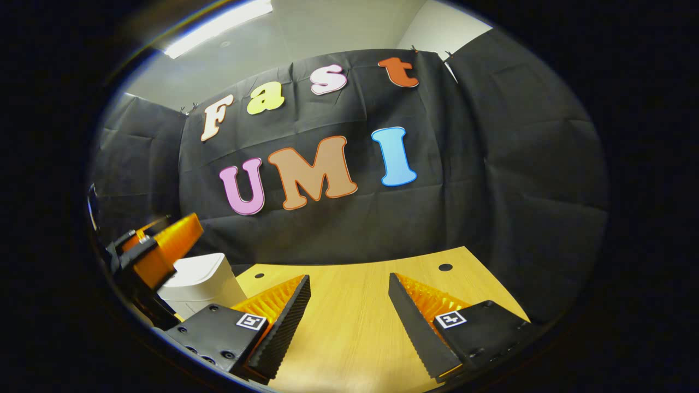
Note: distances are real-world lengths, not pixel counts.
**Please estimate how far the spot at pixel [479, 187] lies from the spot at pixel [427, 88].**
In the real scene, the spot at pixel [479, 187] and the spot at pixel [427, 88] are separated by 61.2 cm, point to point.

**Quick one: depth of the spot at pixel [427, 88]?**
The range from the camera to the spot at pixel [427, 88] is 60.7 cm.

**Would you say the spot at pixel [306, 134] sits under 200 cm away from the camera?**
Yes

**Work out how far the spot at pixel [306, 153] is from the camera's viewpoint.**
From the look of it, the spot at pixel [306, 153] is 77.5 cm from the camera.

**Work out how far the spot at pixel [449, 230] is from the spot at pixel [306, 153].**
The spot at pixel [306, 153] lies at a distance from the spot at pixel [449, 230] of about 79.7 cm.

